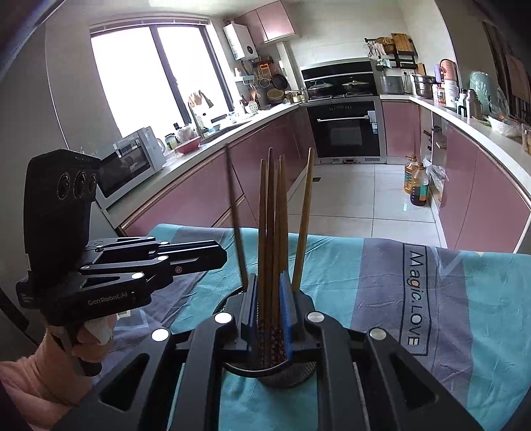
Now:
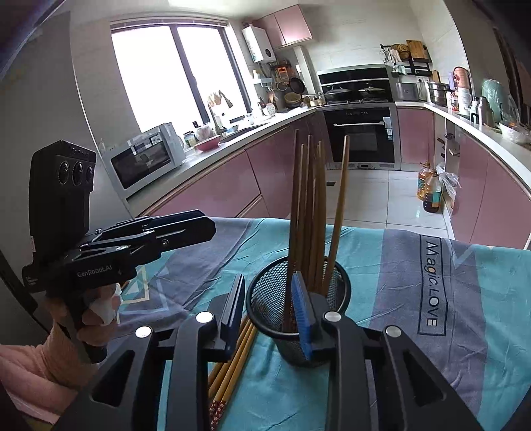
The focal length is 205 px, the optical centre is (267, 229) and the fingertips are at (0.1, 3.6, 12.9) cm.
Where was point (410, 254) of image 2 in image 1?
[392, 266]
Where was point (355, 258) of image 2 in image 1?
[332, 271]
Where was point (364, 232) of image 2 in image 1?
[342, 242]
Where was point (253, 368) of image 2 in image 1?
[229, 387]
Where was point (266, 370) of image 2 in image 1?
[241, 390]
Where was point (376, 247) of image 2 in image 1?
[355, 259]
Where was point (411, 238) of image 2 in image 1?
[393, 247]
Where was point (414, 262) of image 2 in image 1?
[396, 275]
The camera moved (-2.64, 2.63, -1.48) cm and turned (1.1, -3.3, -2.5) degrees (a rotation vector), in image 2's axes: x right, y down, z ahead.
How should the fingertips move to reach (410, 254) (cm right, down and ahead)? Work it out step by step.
In image 1: (392, 266)
Lens distortion: too large to triangulate
Depth ≈ 24.1 cm
Right of the camera ≈ 20.8 cm
Down from the camera ≈ 3.5 cm
Offset = (right, down, depth) − fingertips = (20.8, 3.5, 24.1) − (0.1, 3.6, 12.9) = (20.7, -0.1, 11.2) cm
Is that point where the fingertips would close? no
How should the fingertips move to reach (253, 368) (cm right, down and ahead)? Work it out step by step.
In image 1: (229, 387)
Lens distortion: too large to triangulate
Depth ≈ 19.8 cm
Right of the camera ≈ -1.5 cm
Down from the camera ≈ 16.2 cm
Offset = (right, down, depth) − fingertips = (-1.5, 16.2, 19.8) − (0.1, 3.6, 12.9) = (-1.6, 12.6, 6.9) cm
Is that point where the fingertips would close? no
